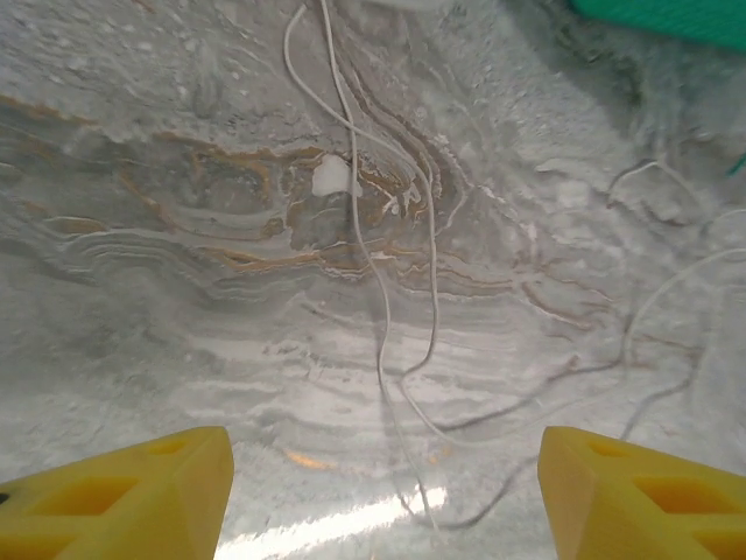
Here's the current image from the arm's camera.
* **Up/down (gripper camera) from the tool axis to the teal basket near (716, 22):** Up
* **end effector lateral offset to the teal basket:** 0.184 metres to the right
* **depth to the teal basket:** 0.252 metres
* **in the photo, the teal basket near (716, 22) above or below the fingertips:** Above
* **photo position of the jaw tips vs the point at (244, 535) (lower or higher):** Higher
